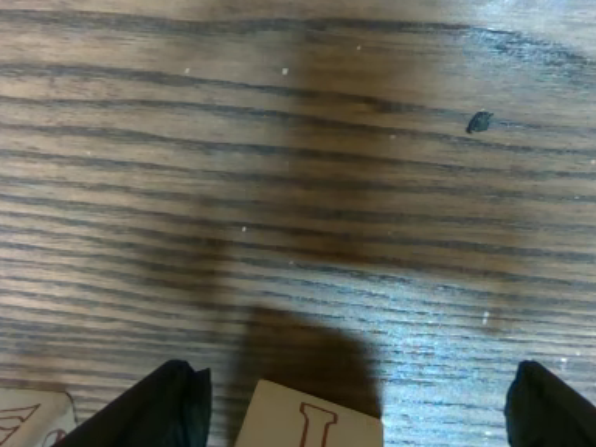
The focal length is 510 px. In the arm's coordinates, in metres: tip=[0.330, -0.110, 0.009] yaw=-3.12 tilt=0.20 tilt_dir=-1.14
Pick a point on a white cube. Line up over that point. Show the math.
White cube: at (309, 444)
Spot straight below the gripper: (341, 343)
Error right in the picture: about -0.005 m
Error up in the picture: about -0.016 m
Picture right, in the arm's axes = (cos(yaw), sin(yaw)) = (cos(-3.12), sin(-3.12)) = (-1.000, -0.022)
Picture up, in the arm's axes = (-sin(yaw), cos(yaw)) = (0.022, -1.000)
Move = error right * picture right + error up * picture up = -0.005 * (-1.000, -0.022) + (-0.016) * (0.022, -1.000) = (0.005, 0.016) m
Goal = tip + move = (0.330, -0.110) + (0.005, 0.016) = (0.335, -0.094) m
Distance to move = sqrt(0.005^2 + 0.016^2) = 0.017 m
Lined up before moving (within 0.02 m)? 0.017 < 0.02, so yes
